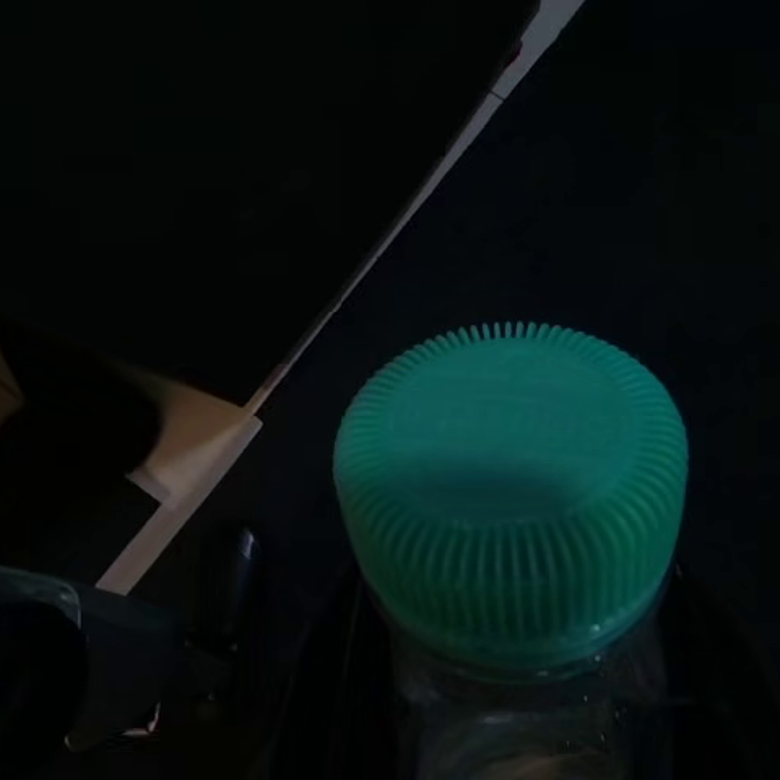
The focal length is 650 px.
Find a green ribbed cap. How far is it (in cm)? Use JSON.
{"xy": [512, 455], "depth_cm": 6.6}
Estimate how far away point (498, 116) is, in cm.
64.6
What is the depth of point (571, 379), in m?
0.072
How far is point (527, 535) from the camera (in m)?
0.061
